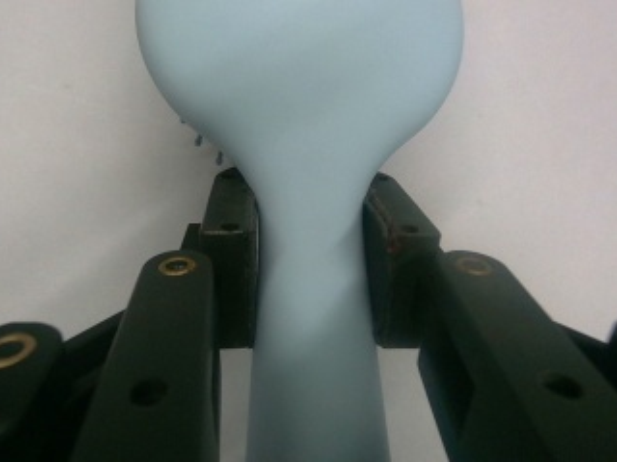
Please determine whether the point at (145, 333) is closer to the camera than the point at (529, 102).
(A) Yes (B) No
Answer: A
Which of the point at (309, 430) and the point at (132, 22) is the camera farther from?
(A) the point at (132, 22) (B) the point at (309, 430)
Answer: A
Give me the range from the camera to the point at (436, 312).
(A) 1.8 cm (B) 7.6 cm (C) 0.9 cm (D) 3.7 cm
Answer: B
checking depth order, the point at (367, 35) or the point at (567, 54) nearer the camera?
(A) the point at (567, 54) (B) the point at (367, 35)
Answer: B
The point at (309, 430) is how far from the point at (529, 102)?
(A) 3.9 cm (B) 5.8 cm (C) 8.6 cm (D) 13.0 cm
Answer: D
